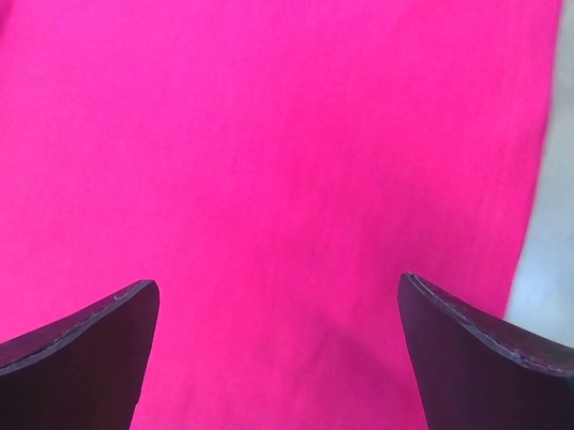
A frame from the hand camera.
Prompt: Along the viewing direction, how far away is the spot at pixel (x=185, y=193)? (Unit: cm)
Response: 28.0 centimeters.

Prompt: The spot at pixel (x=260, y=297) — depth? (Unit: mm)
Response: 259 millimeters from the camera.

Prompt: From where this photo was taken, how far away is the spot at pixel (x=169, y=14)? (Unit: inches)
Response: I'd say 11.4 inches.

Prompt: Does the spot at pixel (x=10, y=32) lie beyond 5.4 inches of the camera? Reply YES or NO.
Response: YES

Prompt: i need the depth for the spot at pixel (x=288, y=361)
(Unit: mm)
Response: Roughly 251 millimeters.

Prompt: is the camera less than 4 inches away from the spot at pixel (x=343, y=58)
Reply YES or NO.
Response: NO

